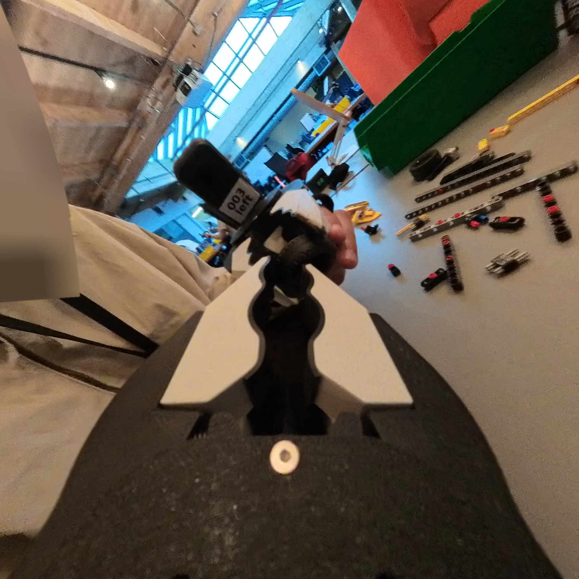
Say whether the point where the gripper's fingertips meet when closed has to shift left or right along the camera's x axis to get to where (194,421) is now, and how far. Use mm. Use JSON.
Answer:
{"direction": "left", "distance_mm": 23}

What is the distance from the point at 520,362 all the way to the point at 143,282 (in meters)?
0.368

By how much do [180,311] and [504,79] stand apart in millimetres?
607

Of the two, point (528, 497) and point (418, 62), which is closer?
point (528, 497)

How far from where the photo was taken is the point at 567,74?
29.5cm

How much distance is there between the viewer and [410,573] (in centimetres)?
3.7

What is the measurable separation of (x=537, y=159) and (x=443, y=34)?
1.619 feet

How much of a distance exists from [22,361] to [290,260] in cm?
25.8

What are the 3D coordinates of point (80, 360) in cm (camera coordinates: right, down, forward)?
(-20.7, 7.0, 24.1)

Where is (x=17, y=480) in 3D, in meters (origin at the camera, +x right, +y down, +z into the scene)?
(-0.181, 0.127, 0.161)

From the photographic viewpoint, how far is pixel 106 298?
28.5 cm

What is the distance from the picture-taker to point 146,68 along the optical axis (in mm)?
3810

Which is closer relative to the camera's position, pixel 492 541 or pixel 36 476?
pixel 492 541

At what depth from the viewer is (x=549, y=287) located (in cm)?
15.4

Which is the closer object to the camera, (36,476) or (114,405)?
(114,405)

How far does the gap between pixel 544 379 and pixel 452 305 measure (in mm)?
76

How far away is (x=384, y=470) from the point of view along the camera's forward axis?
4.7 centimetres

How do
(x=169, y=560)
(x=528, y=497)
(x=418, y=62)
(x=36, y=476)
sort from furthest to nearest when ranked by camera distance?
(x=418, y=62)
(x=36, y=476)
(x=528, y=497)
(x=169, y=560)

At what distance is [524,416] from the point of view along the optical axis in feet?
0.399

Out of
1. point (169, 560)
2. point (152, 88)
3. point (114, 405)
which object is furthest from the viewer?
point (152, 88)

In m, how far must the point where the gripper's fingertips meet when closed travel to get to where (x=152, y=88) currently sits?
5.472

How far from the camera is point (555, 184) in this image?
0.203 metres

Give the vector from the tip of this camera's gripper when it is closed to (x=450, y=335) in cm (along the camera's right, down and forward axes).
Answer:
(11.9, 4.9, 2.5)

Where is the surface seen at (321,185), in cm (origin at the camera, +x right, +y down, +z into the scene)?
(11.7, -37.9, 88.5)

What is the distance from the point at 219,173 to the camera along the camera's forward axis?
23.3 centimetres

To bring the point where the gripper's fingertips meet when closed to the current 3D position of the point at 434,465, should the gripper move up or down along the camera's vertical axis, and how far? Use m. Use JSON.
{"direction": "down", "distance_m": 0.052}
